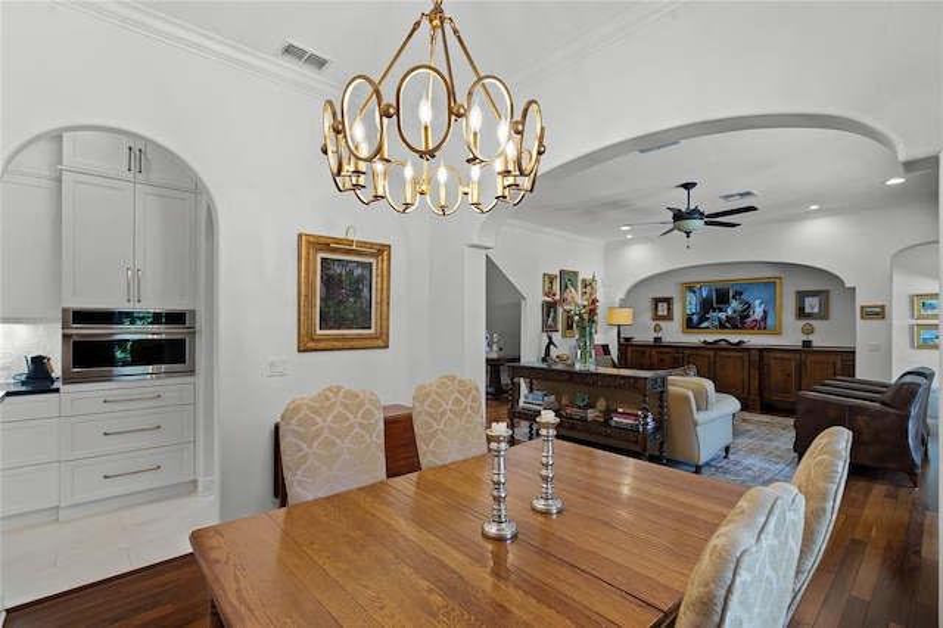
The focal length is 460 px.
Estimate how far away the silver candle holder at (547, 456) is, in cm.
158.7
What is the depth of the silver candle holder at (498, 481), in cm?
139.8
